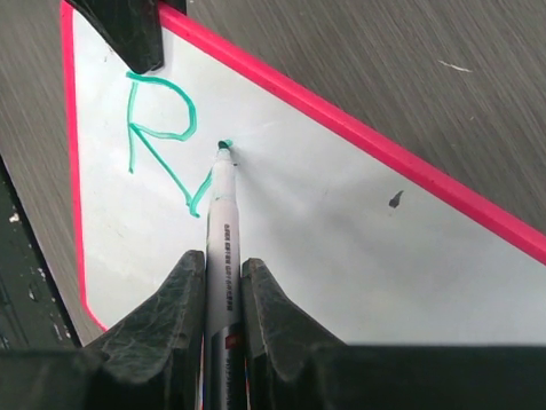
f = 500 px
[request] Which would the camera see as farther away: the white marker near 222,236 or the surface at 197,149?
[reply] The surface at 197,149.
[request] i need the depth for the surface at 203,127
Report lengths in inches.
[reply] 7.2 in.
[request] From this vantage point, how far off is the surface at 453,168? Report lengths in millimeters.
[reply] 386 mm.
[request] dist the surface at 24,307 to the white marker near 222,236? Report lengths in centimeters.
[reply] 35.3 cm.
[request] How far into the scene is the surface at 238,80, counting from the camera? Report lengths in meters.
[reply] 0.161 m.
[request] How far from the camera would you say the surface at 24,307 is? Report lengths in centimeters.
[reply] 41.9 cm.
